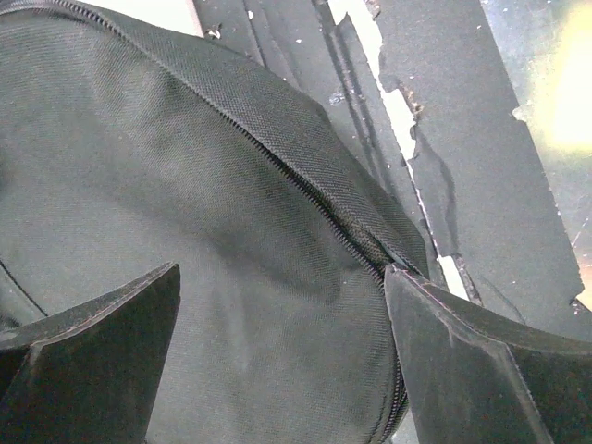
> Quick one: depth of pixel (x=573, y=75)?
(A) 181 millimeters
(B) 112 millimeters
(A) 181 millimeters
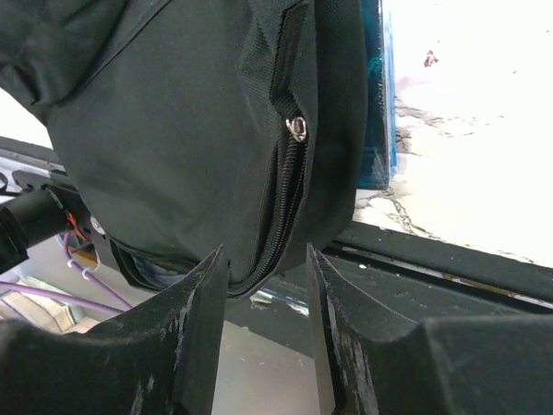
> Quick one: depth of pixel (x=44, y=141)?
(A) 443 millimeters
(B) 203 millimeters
(A) 443 millimeters
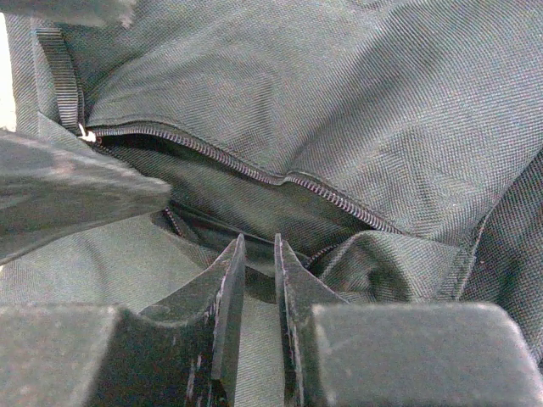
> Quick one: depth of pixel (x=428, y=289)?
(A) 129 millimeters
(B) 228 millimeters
(A) 129 millimeters
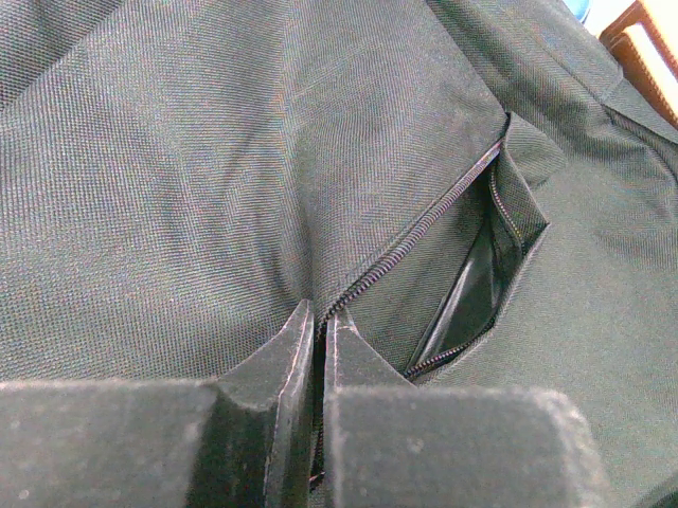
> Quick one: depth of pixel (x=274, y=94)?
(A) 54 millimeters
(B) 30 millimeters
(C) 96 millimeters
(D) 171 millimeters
(D) 171 millimeters
